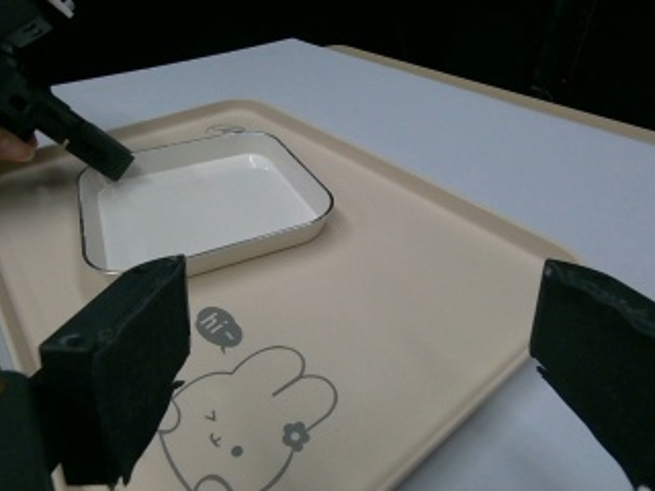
Input: Point to any dish, then give the depth in metres.
Output: (199, 201), 0.318 m
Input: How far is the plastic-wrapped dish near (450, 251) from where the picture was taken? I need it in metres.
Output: not in the image
Input: What's the spatial distance between the surface at (479, 352) and the surface at (498, 365)? I need it in metres.
Output: 0.010 m
Input: Is the tray near (416, 285) farther from the camera than the surface at (158, 207)? Answer yes or no.
Output: no
